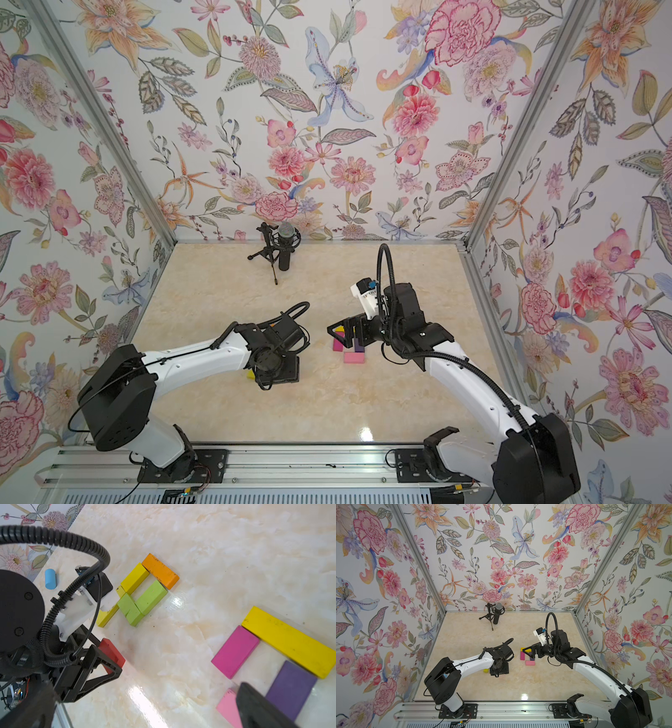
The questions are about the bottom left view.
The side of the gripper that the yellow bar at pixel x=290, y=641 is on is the right.
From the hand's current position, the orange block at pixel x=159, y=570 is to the right.
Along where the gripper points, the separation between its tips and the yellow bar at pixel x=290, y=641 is 103 mm.
